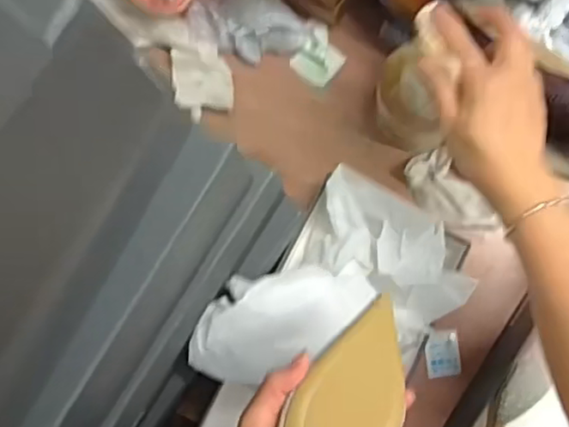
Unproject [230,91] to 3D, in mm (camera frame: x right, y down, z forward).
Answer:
(-49, -126, 682)

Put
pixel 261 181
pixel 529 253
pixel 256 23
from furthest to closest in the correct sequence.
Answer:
pixel 256 23 > pixel 261 181 > pixel 529 253

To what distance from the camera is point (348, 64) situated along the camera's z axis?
2.199ft

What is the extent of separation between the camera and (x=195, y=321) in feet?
1.658

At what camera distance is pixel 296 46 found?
67.6cm

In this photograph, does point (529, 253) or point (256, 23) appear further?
point (256, 23)

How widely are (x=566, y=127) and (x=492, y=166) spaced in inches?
10.27

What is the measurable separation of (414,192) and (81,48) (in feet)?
1.554

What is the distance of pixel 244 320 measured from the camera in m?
0.518

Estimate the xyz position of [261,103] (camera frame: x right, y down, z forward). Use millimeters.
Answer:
(-18, -115, 681)

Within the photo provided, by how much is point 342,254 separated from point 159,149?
279mm

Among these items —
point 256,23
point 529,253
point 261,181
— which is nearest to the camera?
point 529,253

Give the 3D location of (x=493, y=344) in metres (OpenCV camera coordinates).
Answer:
(0.211, 0.134, 0.600)

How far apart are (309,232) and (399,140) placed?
0.133 m

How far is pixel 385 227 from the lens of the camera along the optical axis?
590mm

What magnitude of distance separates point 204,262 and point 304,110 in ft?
0.865

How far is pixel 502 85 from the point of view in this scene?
422mm

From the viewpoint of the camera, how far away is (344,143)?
0.668m

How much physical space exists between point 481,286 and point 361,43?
0.289 meters

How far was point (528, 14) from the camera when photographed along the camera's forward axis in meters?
0.550

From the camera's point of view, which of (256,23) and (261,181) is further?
(256,23)

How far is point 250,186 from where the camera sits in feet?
1.553
